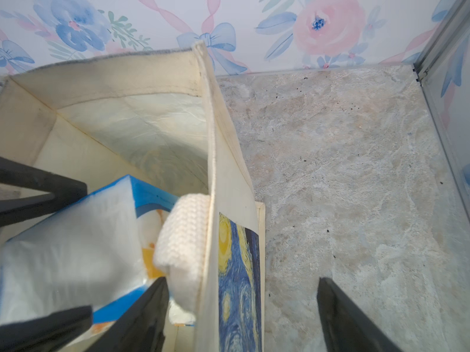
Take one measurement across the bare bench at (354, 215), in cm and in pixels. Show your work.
Physical size ≈ 33.3 cm
Edge pixels: (266, 231), (458, 197)
Size in pixels = √((458 - 266)² + (231 - 197)²) = 195 px
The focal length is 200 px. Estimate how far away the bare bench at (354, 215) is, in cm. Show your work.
Distance from the camera = focal length × physical size / size in pixels = 200 × 33.3 / 195 = 34.2 cm
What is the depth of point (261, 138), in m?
0.43
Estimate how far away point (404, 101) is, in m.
0.42
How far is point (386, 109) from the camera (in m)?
0.42
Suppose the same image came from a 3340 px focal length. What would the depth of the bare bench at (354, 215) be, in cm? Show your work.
Distance from the camera = focal length × physical size / size in pixels = 3340 × 33.3 / 195 = 570.4 cm
